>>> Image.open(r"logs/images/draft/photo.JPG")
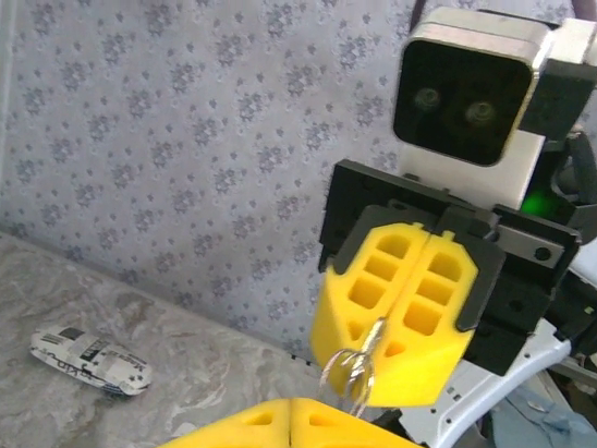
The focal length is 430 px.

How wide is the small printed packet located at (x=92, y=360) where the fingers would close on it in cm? 5.9 cm.
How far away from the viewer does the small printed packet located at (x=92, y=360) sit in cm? 53.9 cm.
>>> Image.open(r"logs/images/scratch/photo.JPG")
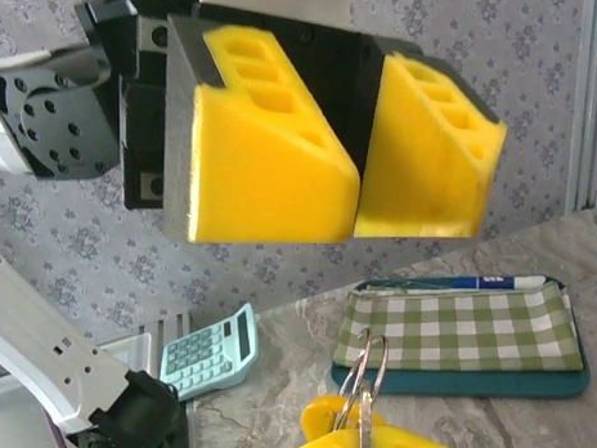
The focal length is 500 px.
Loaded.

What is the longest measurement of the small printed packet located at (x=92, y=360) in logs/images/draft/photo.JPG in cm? 16.1 cm.
